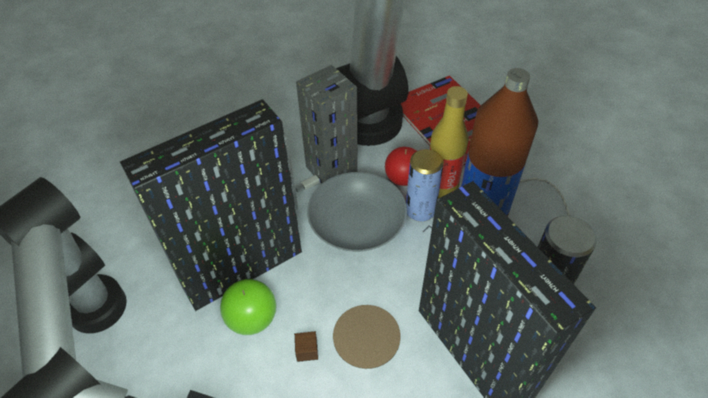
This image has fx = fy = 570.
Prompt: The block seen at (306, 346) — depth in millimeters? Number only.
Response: 820

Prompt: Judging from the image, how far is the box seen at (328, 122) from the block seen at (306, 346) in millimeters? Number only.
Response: 349

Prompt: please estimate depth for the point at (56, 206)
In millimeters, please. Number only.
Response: 666

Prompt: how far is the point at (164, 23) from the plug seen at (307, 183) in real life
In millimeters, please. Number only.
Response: 633

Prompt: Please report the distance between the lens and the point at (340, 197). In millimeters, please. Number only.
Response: 1017

